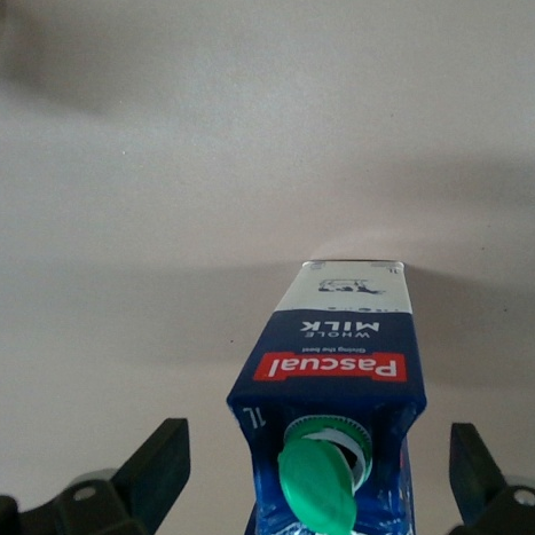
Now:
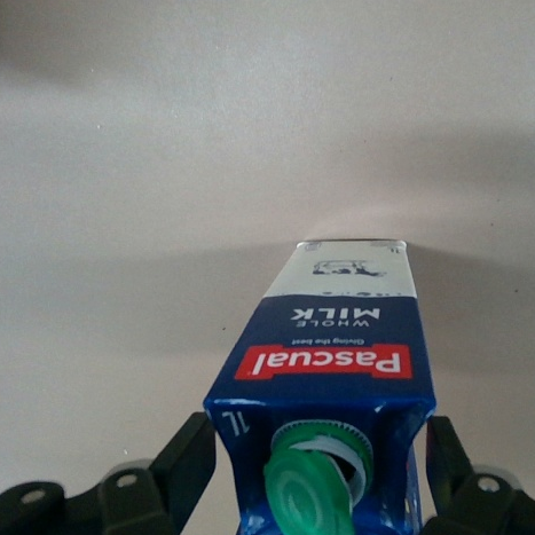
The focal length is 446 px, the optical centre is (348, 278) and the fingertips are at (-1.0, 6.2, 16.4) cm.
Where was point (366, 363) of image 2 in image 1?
[366, 368]
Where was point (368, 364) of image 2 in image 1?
[368, 369]
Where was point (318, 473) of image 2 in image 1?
[327, 459]
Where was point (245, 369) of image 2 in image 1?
[262, 372]
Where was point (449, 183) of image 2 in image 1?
[444, 210]
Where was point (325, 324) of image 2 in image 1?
[331, 335]
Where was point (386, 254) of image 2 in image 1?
[385, 274]
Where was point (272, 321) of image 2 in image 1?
[283, 331]
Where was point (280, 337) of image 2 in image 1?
[291, 345]
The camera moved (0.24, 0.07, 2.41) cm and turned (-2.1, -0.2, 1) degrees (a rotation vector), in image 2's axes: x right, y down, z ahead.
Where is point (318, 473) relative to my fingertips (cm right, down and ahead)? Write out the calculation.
Match in image 1: (327, 459)
Lens distortion: small
With the camera's turn undone = (327, 459) rotated by (2.1, 0.2, -1) degrees = (332, 441)
Parallax in y = 441 - 473 = -32 px
Pixels from centre = 441 - 278 = 163 px
Depth = (focal length * move down - pixels from centre * move ahead) / parallax = (446 * 0.07 - 163 * 2.41) / (-32) = (31.22 - 392.83) / (-32) = -361.61 / (-32) = 11.3 cm
Right of the camera = (x - centre x) * depth / focal length = (318 - 348) * 11.3 / 446 = -0.8 cm
Down from the camera = (y - centre y) * depth / focal length = (473 - 278) * 11.3 / 446 = 4.9 cm
From the fingertips = (right, down, depth) - fingertips = (-0.8, 4.9, 11.3) - (-1.0, 6.2, 16.4) = (0.2, -1.3, -5.1) cm
Would the fingertips close on that exact spot? maybe
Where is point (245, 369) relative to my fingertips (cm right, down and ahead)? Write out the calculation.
Match in image 1: (262, 372)
Lens distortion: small
With the camera's turn undone = (262, 372) rotated by (2.1, 0.2, -1) degrees = (266, 356)
Parallax in x = 266 - 245 = 21 px
Pixels from centre = 266 - 348 = -82 px
Depth = (focal length * move right - pixels from centre * move ahead) / parallax = (446 * 0.24 - (-82) * 2.41) / 21 = (107.04 - (-197.62)) / 21 = 304.66 / 21 = 14.5 cm
Right of the camera = (x - centre x) * depth / focal length = (245 - 348) * 14.5 / 446 = -3.3 cm
Down from the camera = (y - centre y) * depth / focal length = (369 - 278) * 14.5 / 446 = 3.0 cm
From the fingertips = (right, down, depth) - fingertips = (-3.3, 3.0, 14.5) - (-1.0, 6.2, 16.4) = (-2.3, -3.2, -1.9) cm
Would the fingertips close on that exact spot? no
